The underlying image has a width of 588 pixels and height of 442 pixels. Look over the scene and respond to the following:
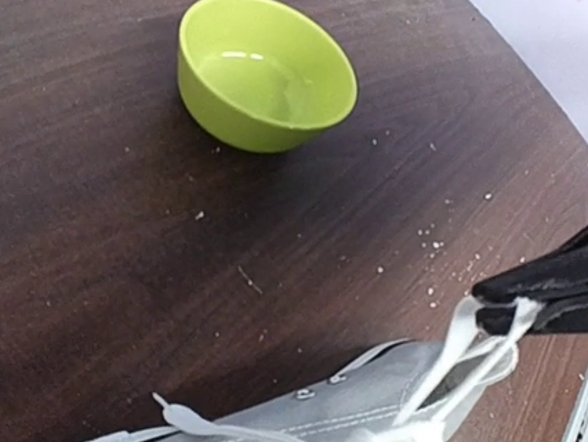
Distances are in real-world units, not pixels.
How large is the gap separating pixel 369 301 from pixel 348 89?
0.428ft

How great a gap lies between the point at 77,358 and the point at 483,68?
21.24 inches

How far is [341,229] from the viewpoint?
11.38 inches

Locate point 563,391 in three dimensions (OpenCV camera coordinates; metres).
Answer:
(0.219, 0.138, 0.317)

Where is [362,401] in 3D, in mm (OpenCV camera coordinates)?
(26, 70, 171)

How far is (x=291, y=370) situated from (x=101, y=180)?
5.47 inches

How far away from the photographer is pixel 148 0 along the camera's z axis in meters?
0.31

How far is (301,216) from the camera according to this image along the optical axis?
279 mm

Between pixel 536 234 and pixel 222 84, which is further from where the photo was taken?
pixel 536 234

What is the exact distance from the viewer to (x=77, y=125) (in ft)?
0.78

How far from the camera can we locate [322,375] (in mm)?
234

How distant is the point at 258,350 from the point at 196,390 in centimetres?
3.9

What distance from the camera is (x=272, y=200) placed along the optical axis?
275 millimetres

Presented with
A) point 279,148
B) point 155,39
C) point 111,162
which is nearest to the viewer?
point 111,162

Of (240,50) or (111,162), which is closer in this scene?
(111,162)

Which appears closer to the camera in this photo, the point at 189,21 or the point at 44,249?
the point at 44,249

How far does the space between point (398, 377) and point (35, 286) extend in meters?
0.17

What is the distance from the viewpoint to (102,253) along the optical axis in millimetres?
213

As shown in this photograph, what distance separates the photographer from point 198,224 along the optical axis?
0.24 m

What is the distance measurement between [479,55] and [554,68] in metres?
0.21

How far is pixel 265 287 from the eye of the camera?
0.802 ft

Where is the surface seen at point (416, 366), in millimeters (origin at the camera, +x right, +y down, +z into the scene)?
(54, 65, 195)

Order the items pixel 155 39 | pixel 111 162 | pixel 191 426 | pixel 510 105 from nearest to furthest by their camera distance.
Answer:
pixel 191 426
pixel 111 162
pixel 155 39
pixel 510 105
